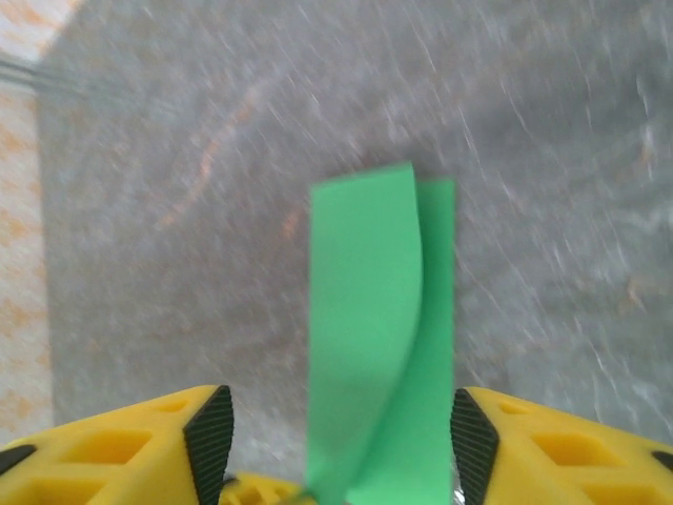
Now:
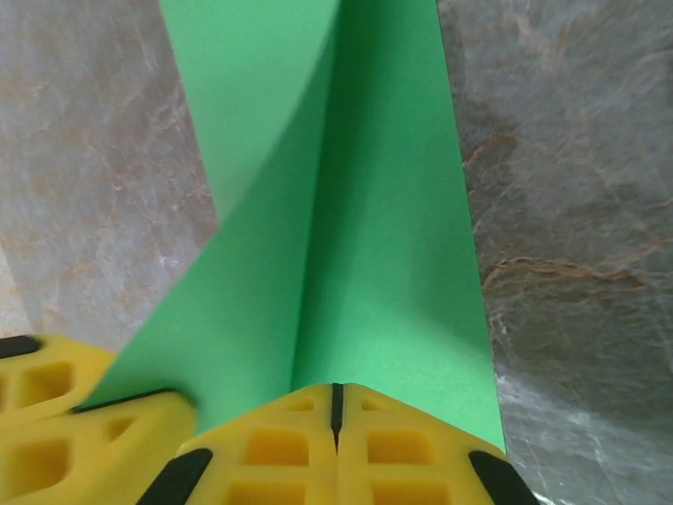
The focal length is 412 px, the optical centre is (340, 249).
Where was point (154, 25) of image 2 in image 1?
[282, 311]
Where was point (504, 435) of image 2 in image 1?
out of view
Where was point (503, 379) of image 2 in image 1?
out of view
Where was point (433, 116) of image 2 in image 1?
[441, 398]
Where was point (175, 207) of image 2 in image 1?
[274, 409]
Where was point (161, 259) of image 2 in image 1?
[254, 442]
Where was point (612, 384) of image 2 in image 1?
out of view
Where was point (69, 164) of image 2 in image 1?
[179, 363]
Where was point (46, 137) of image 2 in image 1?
[160, 340]
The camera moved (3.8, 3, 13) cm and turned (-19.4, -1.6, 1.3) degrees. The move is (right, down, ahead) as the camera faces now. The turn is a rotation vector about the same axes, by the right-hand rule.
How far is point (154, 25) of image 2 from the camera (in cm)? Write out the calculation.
In image 1: (282, 311)
Lens distortion: small
Corrected for the turn = (282, 311) rotated by (19.4, 1.6, -1.3) degrees = (293, 171)
Disparity in y = 171 − 25 = 146 px
Pixels from centre = 171 − 249 = -78 px
Depth = (focal length × move down − pixels from centre × move ahead) ÷ disparity = (412 × 3 − (-78) × 13) ÷ 146 = (1236 − (-1014)) ÷ 146 = 2250 ÷ 146 = 15.4 cm
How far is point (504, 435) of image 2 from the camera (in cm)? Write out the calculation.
In image 1: out of view, so can't triangulate
Depth ≈ 10.1 cm
